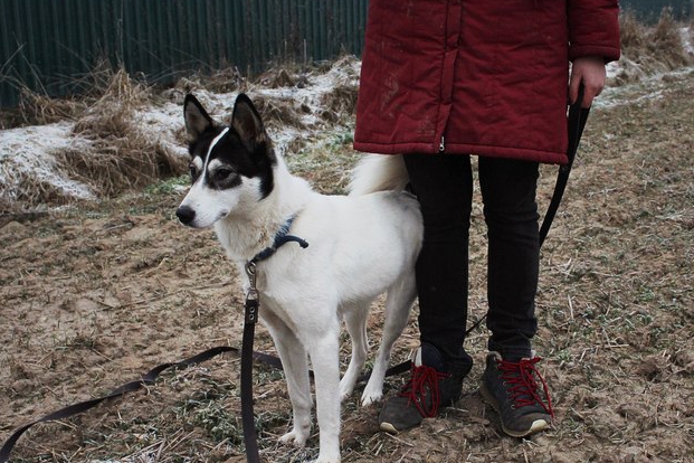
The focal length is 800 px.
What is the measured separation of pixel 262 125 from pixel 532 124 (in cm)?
75

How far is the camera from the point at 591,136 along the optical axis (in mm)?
6779

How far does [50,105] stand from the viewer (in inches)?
254

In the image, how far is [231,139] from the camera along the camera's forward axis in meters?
2.18

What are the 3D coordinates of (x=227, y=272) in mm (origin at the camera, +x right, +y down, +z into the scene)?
(-584, 203, 3963)

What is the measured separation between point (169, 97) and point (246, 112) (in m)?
5.24

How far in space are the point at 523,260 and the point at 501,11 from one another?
0.73 meters

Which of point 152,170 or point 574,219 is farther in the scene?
point 152,170

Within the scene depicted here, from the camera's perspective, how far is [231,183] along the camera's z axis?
2158 millimetres

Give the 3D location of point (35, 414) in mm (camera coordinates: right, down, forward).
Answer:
(-1050, 619, 2738)

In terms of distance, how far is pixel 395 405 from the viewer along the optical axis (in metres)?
2.52

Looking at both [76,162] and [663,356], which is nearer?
[663,356]

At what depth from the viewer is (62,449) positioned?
252 cm

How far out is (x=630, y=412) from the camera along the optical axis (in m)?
2.47

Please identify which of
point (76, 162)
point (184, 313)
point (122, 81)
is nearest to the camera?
point (184, 313)

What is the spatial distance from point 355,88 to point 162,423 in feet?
18.3

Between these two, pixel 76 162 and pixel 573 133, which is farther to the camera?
pixel 76 162

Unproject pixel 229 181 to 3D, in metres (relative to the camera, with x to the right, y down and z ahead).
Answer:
(-0.31, -0.13, 2.15)

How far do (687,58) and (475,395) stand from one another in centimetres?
1120

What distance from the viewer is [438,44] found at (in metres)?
2.25

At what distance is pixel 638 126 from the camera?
7.14 meters

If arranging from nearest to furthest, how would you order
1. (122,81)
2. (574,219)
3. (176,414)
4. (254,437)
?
(254,437) → (176,414) → (574,219) → (122,81)

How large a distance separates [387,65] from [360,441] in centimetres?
115
